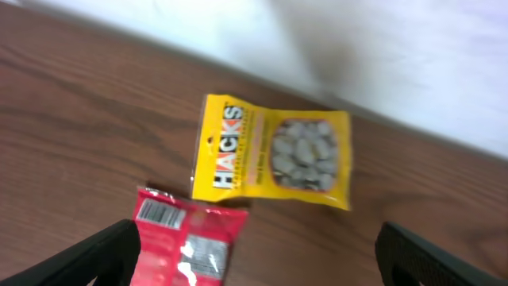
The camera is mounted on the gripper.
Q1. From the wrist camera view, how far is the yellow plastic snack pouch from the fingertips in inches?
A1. Roughly 7.0 inches

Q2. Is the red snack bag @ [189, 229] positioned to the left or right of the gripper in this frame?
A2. Left

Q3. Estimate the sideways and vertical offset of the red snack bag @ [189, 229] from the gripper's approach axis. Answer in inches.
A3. Left: 2.4 inches, then down: 4.2 inches

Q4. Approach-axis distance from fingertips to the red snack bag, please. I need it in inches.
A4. Roughly 4.3 inches

